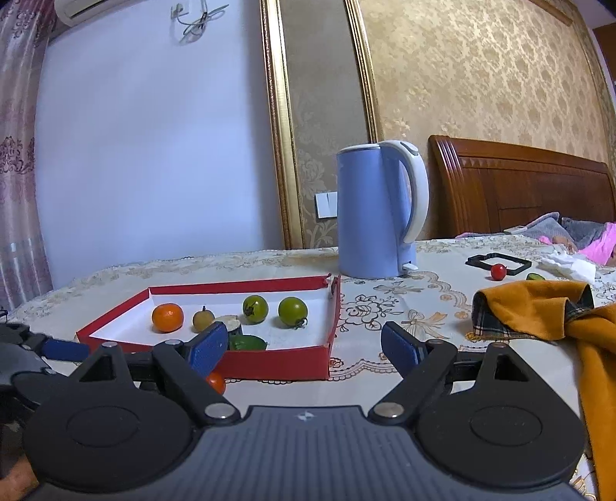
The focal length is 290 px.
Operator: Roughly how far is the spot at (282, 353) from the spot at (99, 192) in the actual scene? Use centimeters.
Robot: 122.3 cm.
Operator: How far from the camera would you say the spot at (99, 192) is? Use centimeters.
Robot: 100.0 cm.
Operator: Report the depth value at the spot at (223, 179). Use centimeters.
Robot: 105.8 cm.
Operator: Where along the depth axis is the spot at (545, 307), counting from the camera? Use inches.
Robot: 9.2 in.
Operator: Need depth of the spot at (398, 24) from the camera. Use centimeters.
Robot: 94.1 cm.
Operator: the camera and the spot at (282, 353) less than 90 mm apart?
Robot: No.
